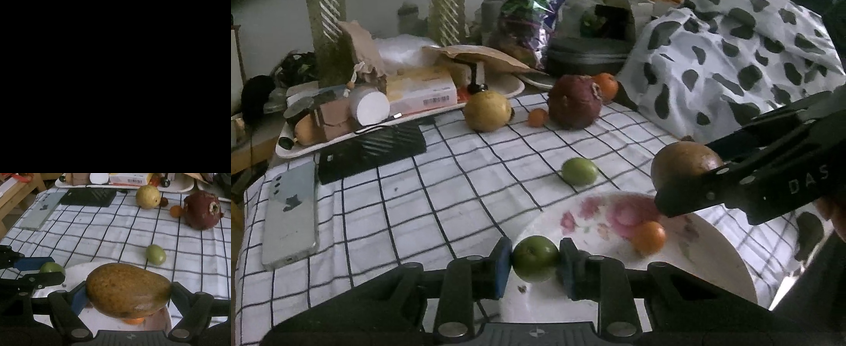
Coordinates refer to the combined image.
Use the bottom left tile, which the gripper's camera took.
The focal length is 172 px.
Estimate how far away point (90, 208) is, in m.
0.397
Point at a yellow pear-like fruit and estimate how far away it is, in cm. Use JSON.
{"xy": [148, 196], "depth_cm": 34.1}
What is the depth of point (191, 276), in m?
0.251
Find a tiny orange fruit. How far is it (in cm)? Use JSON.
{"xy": [176, 211], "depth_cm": 34.0}
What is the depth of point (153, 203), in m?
0.347
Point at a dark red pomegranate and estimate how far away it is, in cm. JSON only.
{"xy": [202, 212], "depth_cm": 28.0}
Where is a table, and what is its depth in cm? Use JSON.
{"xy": [202, 244], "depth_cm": 29.3}
